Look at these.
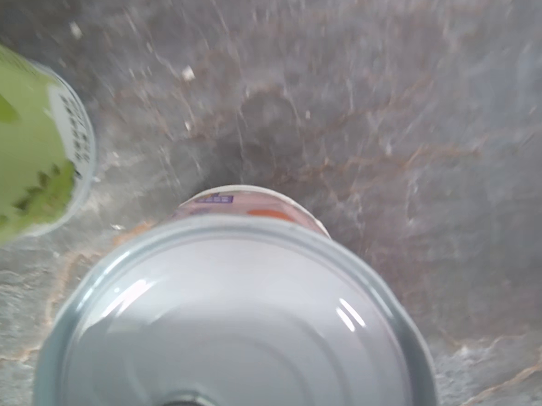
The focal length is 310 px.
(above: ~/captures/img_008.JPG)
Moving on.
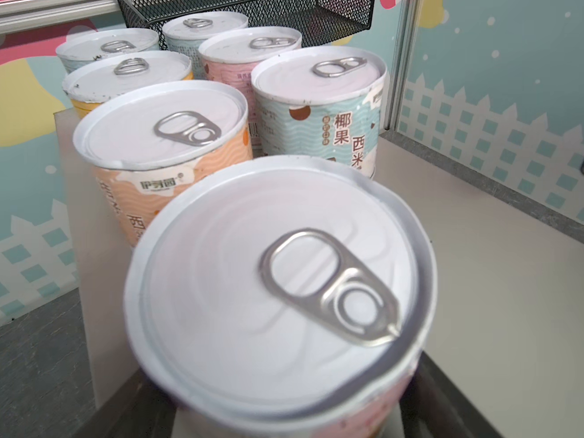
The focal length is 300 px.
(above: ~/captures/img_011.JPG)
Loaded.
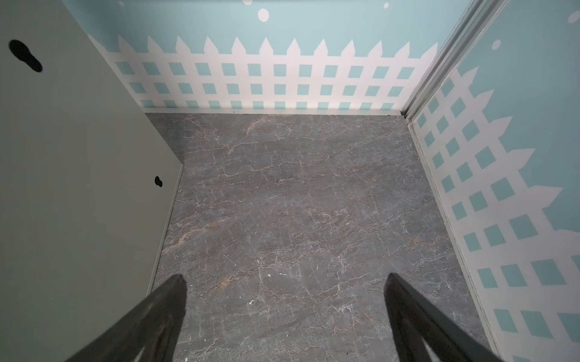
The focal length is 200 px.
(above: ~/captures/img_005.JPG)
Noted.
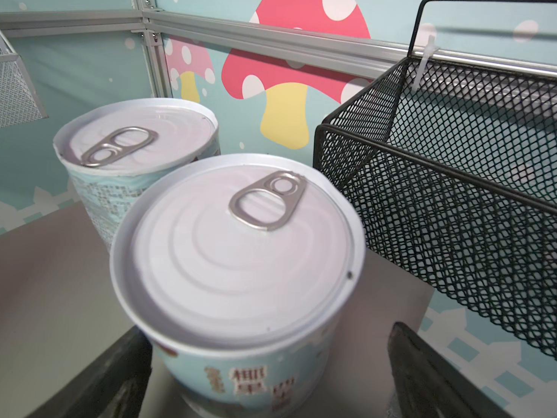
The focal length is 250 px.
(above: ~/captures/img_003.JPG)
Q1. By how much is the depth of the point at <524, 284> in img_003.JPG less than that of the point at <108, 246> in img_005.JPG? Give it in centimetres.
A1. 11.9 centimetres

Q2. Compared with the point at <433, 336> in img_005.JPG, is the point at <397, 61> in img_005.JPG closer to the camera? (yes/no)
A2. no

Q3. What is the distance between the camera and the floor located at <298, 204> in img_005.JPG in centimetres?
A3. about 41.9 centimetres

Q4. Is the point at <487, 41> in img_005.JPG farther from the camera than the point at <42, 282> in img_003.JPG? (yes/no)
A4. yes

